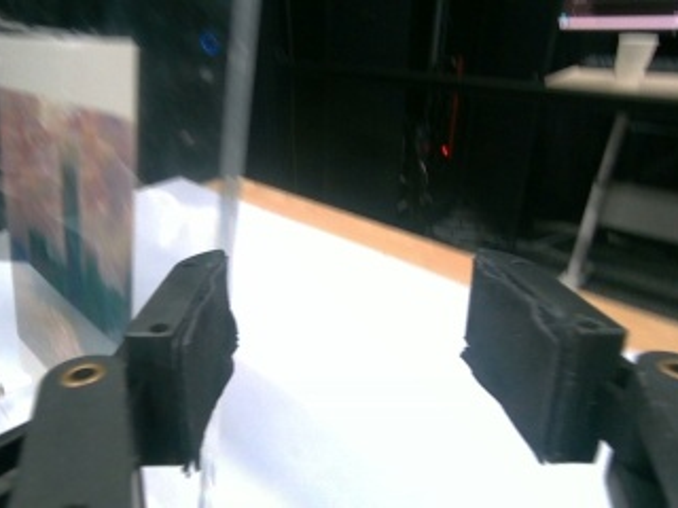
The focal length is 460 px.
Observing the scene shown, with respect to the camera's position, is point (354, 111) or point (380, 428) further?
point (354, 111)

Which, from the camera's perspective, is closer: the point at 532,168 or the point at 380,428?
the point at 380,428

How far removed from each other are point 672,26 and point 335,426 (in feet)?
4.84

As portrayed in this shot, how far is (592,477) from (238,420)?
223mm

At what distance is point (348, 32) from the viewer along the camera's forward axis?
1.52 m

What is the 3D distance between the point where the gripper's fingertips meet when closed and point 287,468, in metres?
0.21

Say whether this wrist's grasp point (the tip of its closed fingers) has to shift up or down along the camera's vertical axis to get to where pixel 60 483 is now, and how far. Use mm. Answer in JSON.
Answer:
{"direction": "down", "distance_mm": 17}

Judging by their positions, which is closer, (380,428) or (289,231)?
(380,428)

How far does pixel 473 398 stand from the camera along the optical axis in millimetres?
338

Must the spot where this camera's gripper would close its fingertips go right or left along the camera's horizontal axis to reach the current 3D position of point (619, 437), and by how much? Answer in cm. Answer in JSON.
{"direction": "right", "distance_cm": 3.9}

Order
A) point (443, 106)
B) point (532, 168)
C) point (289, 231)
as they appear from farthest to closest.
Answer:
1. point (443, 106)
2. point (532, 168)
3. point (289, 231)

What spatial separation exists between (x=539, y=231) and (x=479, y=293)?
2110 mm

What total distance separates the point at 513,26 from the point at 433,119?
0.53m

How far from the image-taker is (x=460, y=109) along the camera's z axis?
6.390 ft

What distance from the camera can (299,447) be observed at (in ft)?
0.96

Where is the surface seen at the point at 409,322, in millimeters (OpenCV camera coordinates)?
(62, 61, 415)

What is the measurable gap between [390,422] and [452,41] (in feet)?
5.77

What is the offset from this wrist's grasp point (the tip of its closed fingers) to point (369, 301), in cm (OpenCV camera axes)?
(2.7, 3.9, 32.9)

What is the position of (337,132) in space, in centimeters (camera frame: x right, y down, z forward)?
(-0.6, -43.7, 165.5)

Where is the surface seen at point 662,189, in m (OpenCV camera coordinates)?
(1.046, -0.210, 1.559)

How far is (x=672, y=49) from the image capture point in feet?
4.22

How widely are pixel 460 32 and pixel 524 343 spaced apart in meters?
1.90

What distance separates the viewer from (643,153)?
1.65 meters

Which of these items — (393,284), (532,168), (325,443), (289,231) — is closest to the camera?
(325,443)

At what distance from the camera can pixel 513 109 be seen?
1.69 m

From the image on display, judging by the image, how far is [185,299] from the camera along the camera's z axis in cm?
7.5

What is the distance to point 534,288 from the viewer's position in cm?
8.3
